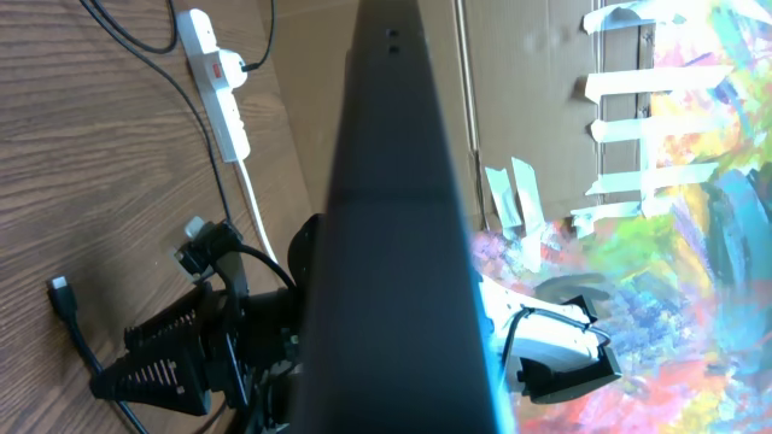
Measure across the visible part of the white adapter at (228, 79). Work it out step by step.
Actual size ≈ 6.7 cm
Edge pixels: (199, 90), (246, 74)
Apparent size = √((246 − 199)² + (90 − 74)²) = 50 px
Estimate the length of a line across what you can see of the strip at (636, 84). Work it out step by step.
Actual size ≈ 33.7 cm
Edge pixels: (585, 89), (725, 76)
Apparent size = √((725 − 585)² + (89 − 76)²) = 141 px
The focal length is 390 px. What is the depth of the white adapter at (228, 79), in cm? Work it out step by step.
Distance from the camera = focal length × actual size / apparent size = 390 × 6.7 / 50 = 52.3 cm
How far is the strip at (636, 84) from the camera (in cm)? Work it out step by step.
Distance from the camera = focal length × actual size / apparent size = 390 × 33.7 / 141 = 93.2 cm
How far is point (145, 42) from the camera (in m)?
0.438
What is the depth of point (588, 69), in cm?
92.1
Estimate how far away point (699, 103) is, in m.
0.951
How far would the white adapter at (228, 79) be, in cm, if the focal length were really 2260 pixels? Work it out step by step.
Distance from the camera = focal length × actual size / apparent size = 2260 × 6.7 / 50 = 302.8 cm
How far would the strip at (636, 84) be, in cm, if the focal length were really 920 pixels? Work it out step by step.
Distance from the camera = focal length × actual size / apparent size = 920 × 33.7 / 141 = 219.9 cm
